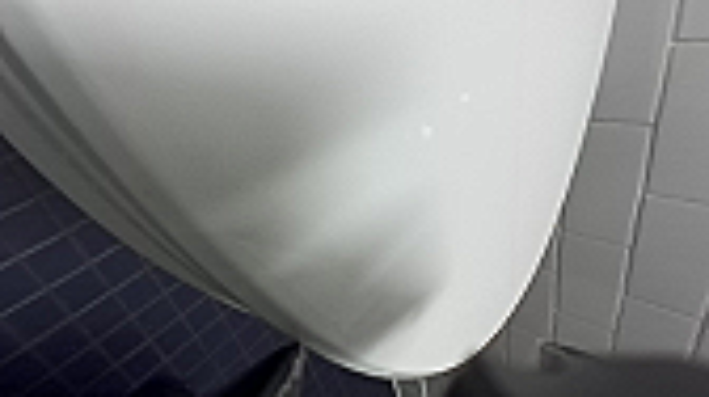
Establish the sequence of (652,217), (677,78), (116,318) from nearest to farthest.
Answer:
1. (677,78)
2. (652,217)
3. (116,318)

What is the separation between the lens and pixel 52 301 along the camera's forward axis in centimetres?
46.5

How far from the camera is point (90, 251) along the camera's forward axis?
0.49 meters

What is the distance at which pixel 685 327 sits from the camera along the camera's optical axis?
0.46 m

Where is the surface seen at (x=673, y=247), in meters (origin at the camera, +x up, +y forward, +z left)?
(-0.043, 0.422, -0.365)

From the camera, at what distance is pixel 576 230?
0.49 m

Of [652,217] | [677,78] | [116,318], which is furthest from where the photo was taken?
[116,318]

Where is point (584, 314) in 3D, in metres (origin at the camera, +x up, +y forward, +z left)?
(-0.154, 0.546, -0.342)

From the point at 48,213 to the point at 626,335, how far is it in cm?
76.2

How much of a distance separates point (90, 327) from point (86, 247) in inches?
4.39

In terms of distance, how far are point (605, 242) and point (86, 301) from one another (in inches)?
26.40

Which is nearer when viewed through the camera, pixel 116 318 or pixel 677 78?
pixel 677 78

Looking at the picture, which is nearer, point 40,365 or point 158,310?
point 40,365

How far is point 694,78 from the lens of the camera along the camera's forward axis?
34.0 cm

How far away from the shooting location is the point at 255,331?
703mm

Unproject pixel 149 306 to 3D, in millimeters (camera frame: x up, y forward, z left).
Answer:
(-144, 553, 292)

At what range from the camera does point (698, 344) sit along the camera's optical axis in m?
0.46

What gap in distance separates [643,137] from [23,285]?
2.329 ft

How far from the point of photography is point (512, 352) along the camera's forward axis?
0.69 meters

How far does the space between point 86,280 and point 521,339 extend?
0.68 metres

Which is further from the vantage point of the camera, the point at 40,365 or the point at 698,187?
the point at 40,365

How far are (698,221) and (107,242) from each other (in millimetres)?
695

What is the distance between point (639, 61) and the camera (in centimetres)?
36.0
